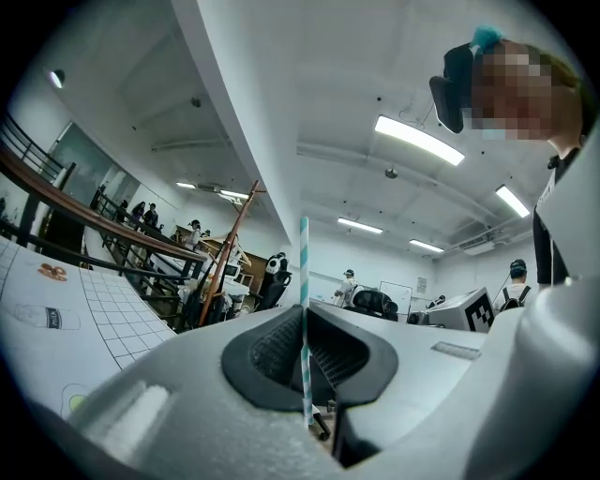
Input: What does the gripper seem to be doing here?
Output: It seems to be picking up or holding a striped straw.
Input: Can you tell how much farther the camera is from the surface at 413,211 than from the teal-and-white striped straw at pixel 305,262? Spell it out.
Output: three hundred centimetres
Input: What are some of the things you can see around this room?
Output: Striped straw, gripper, ceiling lights, railing, people
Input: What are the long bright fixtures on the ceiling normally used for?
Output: Lighting the room
Input: Work out how far the teal-and-white striped straw at pixel 305,262 is from the surface at 375,187. Spell it out.
Output: three hundred forty-eight centimetres
Input: Along the viewing direction, how far away is the surface at 170,224? Spell it out.
Output: four hundred eighty-five centimetres
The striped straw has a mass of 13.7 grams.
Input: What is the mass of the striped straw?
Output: The striped straw has a mass of 13.7 grams.
